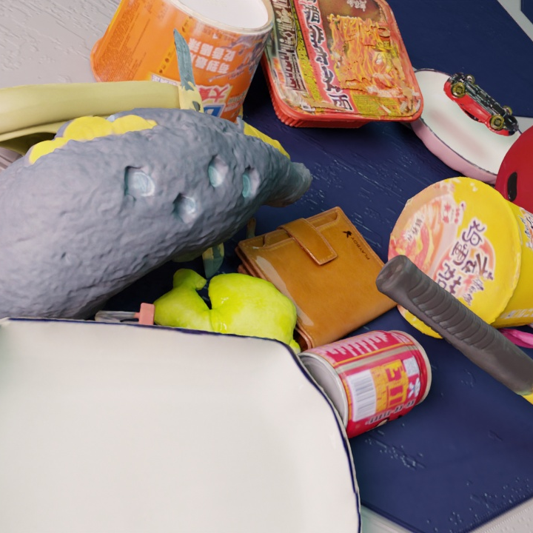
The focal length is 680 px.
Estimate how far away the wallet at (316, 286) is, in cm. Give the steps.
Opposite edges: (285, 223), (349, 333)
Physical size across the line of sight ≈ 10.6 cm
Size in the image = √((349 − 285)² + (333 − 223)²) = 127 px
Depth = focal length × physical size / size in the image = 680 × 10.6 / 127 = 56.8 cm
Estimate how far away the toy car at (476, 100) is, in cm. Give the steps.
Opposite edges: (448, 77), (514, 133)
Physical size across the line of sight ≈ 10.7 cm
Size in the image = √((514 − 448)² + (133 − 77)²) = 87 px
Depth = focal length × physical size / size in the image = 680 × 10.7 / 87 = 83.6 cm
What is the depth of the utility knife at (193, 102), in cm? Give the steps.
Opposite edges: (176, 29), (214, 275)
Physical size across the line of sight ≈ 19.2 cm
Size in the image = √((214 − 176)² + (275 − 29)²) = 249 px
Depth = focal length × physical size / size in the image = 680 × 19.2 / 249 = 52.4 cm
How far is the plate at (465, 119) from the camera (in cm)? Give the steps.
Opposite edges: (415, 75), (521, 132)
Physical size across the line of sight ≈ 15.1 cm
Size in the image = √((521 − 415)² + (132 − 75)²) = 120 px
Depth = focal length × physical size / size in the image = 680 × 15.1 / 120 = 85.6 cm
